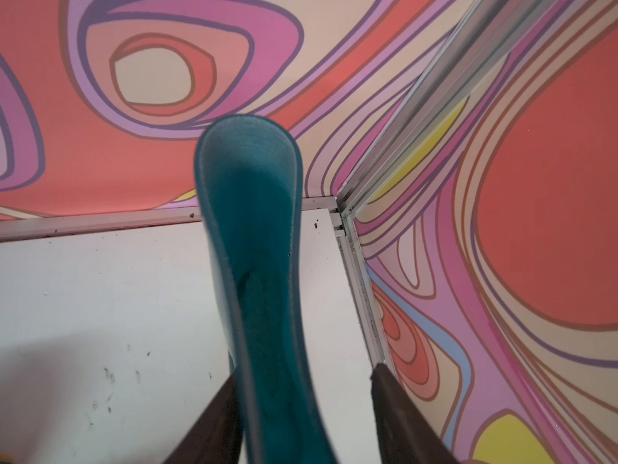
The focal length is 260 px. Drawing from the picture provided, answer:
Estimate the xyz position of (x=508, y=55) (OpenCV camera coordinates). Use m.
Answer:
(0.166, -0.137, 0.214)

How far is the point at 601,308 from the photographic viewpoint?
0.17 m

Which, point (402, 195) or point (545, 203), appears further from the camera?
point (402, 195)

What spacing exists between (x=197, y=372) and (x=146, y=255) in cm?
14.7

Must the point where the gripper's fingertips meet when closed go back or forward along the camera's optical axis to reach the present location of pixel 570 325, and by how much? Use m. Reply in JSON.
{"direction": "forward", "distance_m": 0.095}

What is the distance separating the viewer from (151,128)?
0.26 meters

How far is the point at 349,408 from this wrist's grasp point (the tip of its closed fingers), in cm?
28.7

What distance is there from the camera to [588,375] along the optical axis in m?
0.18

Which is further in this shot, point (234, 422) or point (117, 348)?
point (117, 348)

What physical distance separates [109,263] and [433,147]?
402mm

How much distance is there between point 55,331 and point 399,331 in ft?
1.39

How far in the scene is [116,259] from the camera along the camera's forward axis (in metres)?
0.32

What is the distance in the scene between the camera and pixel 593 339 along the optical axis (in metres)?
0.18

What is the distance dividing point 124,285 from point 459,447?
16.95 inches

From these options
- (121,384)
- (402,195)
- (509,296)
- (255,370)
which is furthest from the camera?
(402,195)

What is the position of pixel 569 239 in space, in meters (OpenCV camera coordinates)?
(0.190, 0.005, 0.186)

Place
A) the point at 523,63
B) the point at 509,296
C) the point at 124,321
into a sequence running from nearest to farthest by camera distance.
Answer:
the point at 523,63 → the point at 509,296 → the point at 124,321

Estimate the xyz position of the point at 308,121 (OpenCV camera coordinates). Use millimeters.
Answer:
(-1, -118, 298)

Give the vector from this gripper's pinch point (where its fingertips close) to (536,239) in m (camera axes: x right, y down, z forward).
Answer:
(0.182, -0.045, 0.111)

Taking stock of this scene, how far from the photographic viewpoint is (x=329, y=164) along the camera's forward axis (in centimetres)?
37.7

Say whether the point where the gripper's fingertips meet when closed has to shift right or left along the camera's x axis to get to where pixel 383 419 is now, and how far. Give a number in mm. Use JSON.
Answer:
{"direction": "right", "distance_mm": 21}

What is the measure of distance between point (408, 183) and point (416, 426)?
314 mm

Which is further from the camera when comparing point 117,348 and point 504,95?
point 117,348

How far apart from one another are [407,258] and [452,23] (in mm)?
243

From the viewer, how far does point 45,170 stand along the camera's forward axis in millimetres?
271

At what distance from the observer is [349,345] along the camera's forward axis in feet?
1.17

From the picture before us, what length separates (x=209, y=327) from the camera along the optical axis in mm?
316
